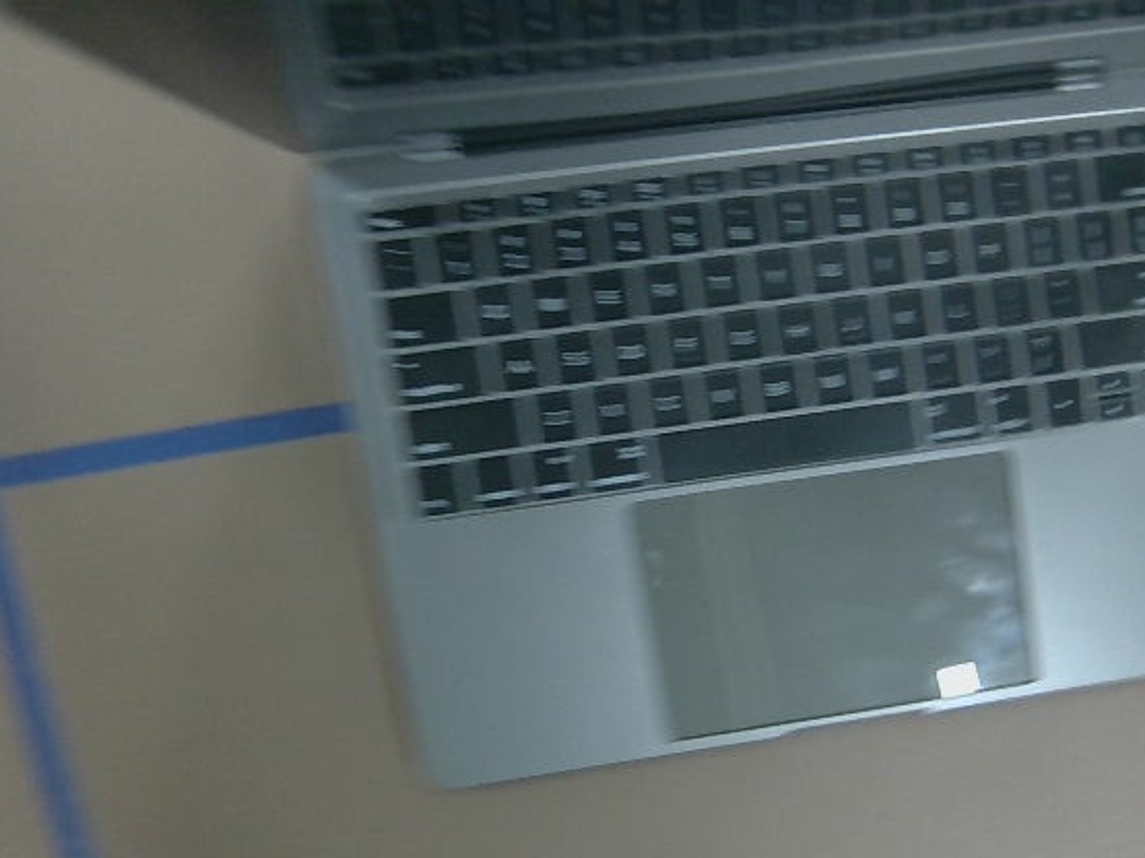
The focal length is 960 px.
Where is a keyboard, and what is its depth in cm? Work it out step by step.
Location: (737, 314)
Endpoints: (754, 155), (798, 467)
Apparent size = √((798 - 754)² + (467 - 155)²) = 315 px
Physical size ≈ 10.1 cm
Depth = focal length · physical size / apparent size = 960 · 10.1 / 315 = 30.8 cm
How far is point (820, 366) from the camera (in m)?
0.313
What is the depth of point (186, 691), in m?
0.320
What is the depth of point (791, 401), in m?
0.314
